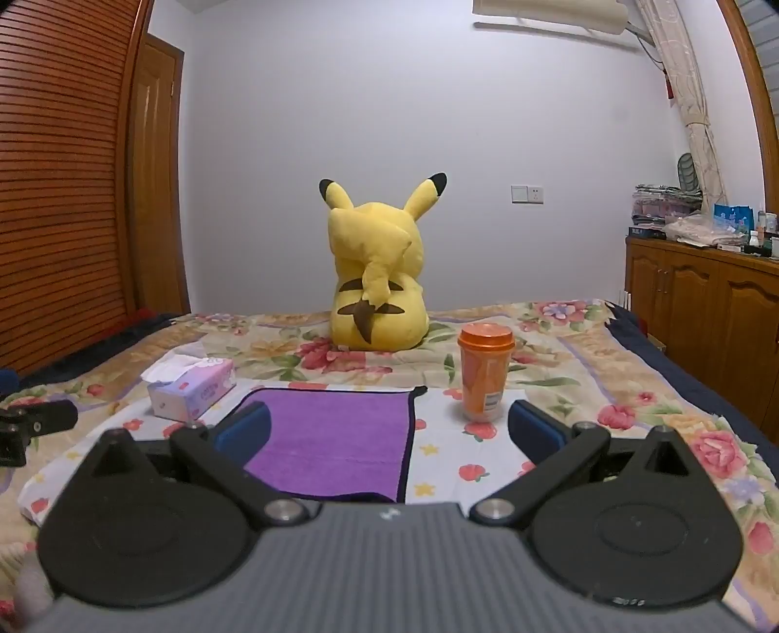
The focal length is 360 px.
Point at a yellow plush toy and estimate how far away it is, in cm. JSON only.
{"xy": [380, 313], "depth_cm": 82.6}
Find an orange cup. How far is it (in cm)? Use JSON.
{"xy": [485, 344], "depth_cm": 47.6}
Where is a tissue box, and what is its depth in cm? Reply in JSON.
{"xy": [185, 399], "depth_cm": 48.7}
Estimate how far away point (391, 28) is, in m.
1.496
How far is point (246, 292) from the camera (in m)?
1.977
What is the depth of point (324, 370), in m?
0.779
